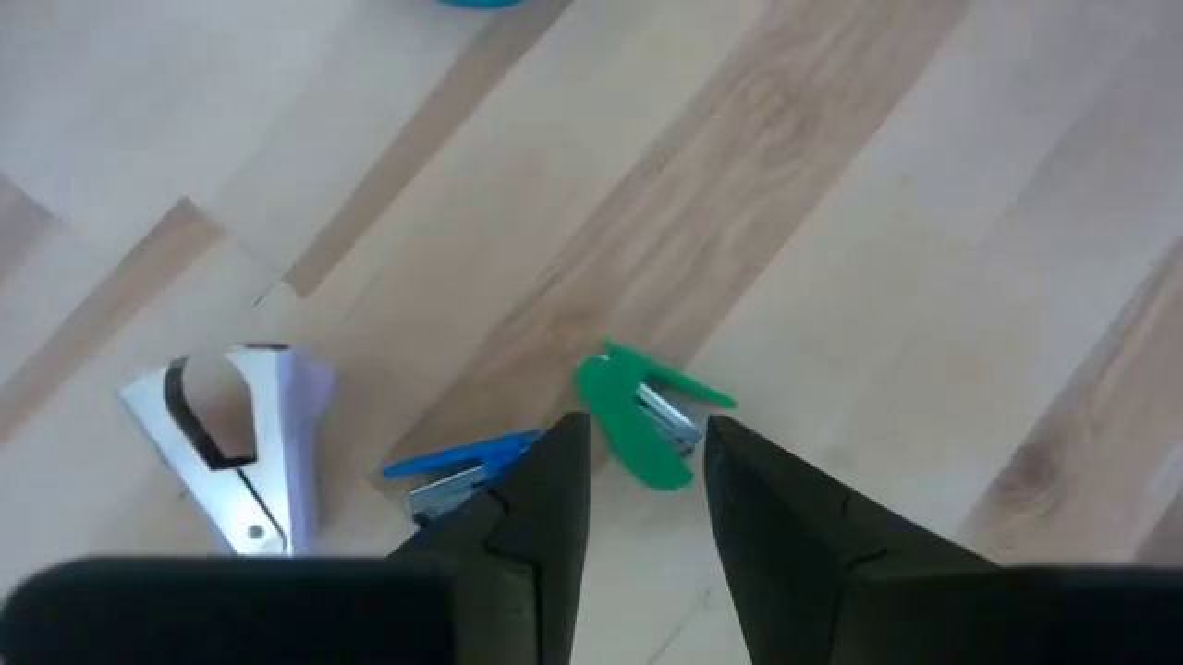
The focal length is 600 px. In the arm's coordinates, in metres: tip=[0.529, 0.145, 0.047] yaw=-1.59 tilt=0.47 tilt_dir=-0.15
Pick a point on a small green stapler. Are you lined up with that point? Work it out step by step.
Small green stapler: at (636, 416)
Going straight down, the gripper lands at: (620, 425)
Gap right in the picture ≈ 0.005 m
Gap up in the picture ≈ 0.002 m
Picture right, in the arm's axes = (cos(yaw), sin(yaw)) = (cos(-1.59), sin(-1.59)) = (-0.019, -1.000)
Picture up, in the arm's axes = (-sin(yaw), cos(yaw)) = (1.000, -0.019)
Move = gap right · picture right + gap up · picture up = 0.005 · (-0.019, -1.000) + 0.002 · (1.000, -0.019) = (0.002, -0.005) m
New position = tip + move = (0.529, 0.145) + (0.002, -0.005) = (0.531, 0.140) m
Distance to move = √(0.002² + (-0.005)²) = 0.005 m
Lined up (within 0.02 m)? 0.005 < 0.02, so yes
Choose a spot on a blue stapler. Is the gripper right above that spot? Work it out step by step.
Blue stapler: at (453, 470)
Going straight down, the gripper lands at: (620, 425)
Gap right in the picture ≈ -0.043 m
Gap up in the picture ≈ -0.012 m
Picture right, in the arm's axes = (cos(yaw), sin(yaw)) = (cos(-1.59), sin(-1.59)) = (-0.019, -1.000)
Picture up, in the arm's axes = (-sin(yaw), cos(yaw)) = (1.000, -0.019)
Move = gap right · picture right + gap up · picture up = -0.043 · (-0.019, -1.000) + (-0.012) · (1.000, -0.019) = (-0.011, 0.043) m
New position = tip + move = (0.529, 0.145) + (-0.011, 0.043) = (0.518, 0.188) m
Distance to move = √((-0.011)² + 0.043²) = 0.044 m
Lined up (within 0.02 m)? 0.044 ≥ 0.02, so no
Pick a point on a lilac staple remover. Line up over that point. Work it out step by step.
Lilac staple remover: at (278, 436)
Going straight down, the gripper lands at: (620, 425)
Gap right in the picture ≈ -0.082 m
Gap up in the picture ≈ -0.003 m
Picture right, in the arm's axes = (cos(yaw), sin(yaw)) = (cos(-1.59), sin(-1.59)) = (-0.019, -1.000)
Picture up, in the arm's axes = (-sin(yaw), cos(yaw)) = (1.000, -0.019)
Move = gap right · picture right + gap up · picture up = -0.082 · (-0.019, -1.000) + (-0.003) · (1.000, -0.019) = (-0.001, 0.082) m
New position = tip + move = (0.529, 0.145) + (-0.001, 0.082) = (0.528, 0.227) m
Distance to move = √((-0.001)² + 0.082²) = 0.082 m
Already lined up (within 0.02 m)? 0.082 ≥ 0.02, so no
